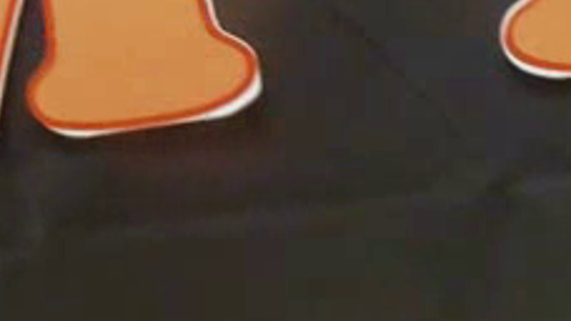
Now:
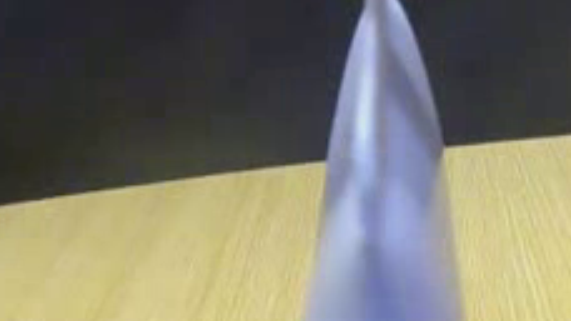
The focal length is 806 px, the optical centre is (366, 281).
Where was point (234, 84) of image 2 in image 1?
out of view
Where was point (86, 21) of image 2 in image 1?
out of view
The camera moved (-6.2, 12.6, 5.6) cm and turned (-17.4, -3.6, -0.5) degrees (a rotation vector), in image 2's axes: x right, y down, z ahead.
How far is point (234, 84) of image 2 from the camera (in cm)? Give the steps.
Match in image 1: out of view, so can't triangulate
Estimated depth ≈ 57.4 cm
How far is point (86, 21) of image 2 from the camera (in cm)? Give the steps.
Match in image 1: out of view, so can't triangulate
Estimated depth ≈ 52.8 cm
